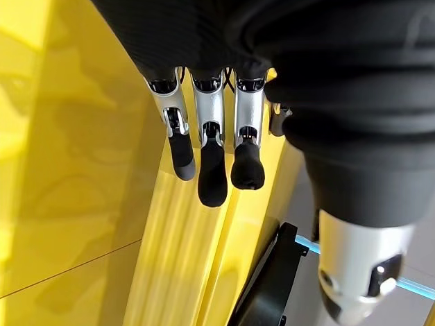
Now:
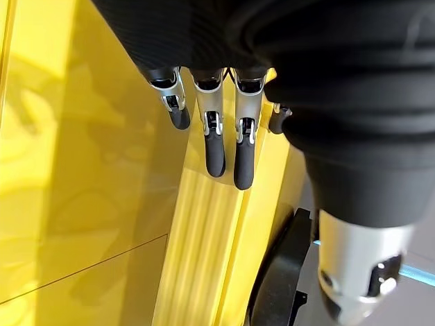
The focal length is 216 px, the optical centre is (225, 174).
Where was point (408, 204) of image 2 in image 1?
on the gripper
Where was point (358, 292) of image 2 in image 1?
on the gripper
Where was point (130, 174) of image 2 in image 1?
[113, 168]
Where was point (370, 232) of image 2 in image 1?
on the gripper
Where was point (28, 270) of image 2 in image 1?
out of view
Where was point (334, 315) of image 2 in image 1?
on the gripper
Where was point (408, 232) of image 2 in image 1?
on the gripper
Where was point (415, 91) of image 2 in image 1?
on the gripper
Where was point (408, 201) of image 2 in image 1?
on the gripper
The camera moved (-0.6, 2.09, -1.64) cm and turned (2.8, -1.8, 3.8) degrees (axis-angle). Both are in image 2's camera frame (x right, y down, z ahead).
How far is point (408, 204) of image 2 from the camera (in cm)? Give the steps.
Match in image 1: it moves with the camera, so can't triangulate
Estimated depth ~ 5.2 cm
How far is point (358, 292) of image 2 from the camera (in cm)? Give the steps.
Match in image 1: it moves with the camera, so can't triangulate
Estimated depth ~ 6.6 cm
